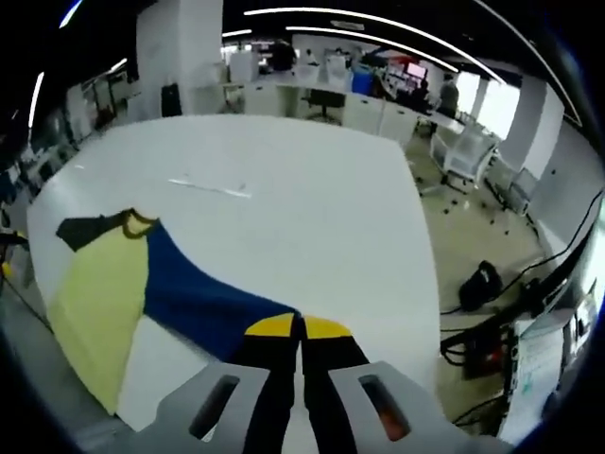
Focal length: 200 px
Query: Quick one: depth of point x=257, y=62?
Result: 1841 millimetres, roughly.
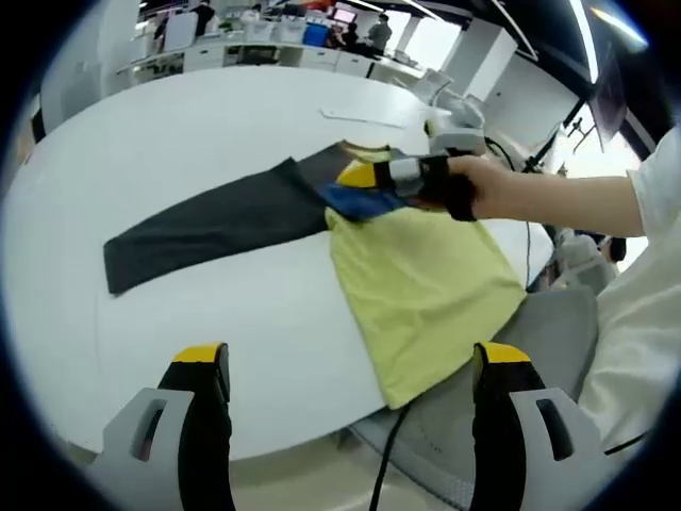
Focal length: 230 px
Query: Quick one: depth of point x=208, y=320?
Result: 186 millimetres, roughly.
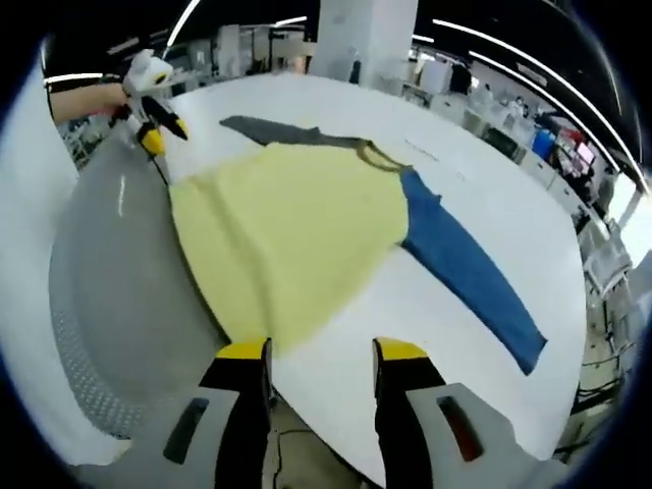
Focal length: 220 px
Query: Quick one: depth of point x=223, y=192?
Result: 322 millimetres, roughly.
